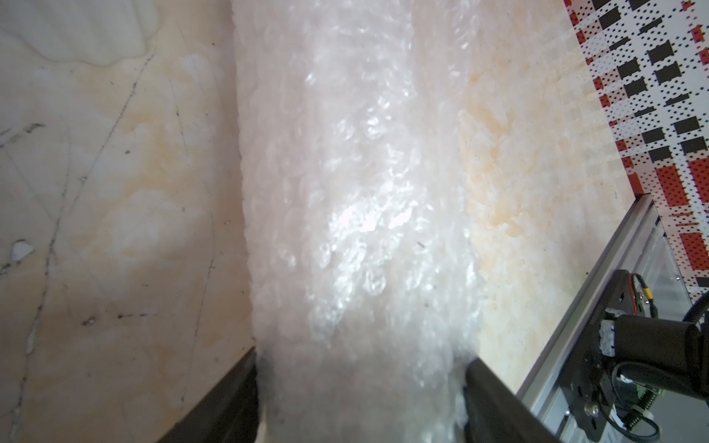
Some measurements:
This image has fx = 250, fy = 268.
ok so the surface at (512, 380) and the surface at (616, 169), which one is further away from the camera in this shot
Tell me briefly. It's the surface at (616, 169).
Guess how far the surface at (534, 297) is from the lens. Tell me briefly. Maybe 24.2 cm.
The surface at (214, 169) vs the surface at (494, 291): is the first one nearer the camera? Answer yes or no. Yes
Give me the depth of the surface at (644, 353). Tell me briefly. Roughly 23.8 cm from the viewpoint.
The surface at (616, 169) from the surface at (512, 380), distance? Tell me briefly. About 37.1 cm.
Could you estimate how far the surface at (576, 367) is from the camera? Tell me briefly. Estimated at 23.8 cm.
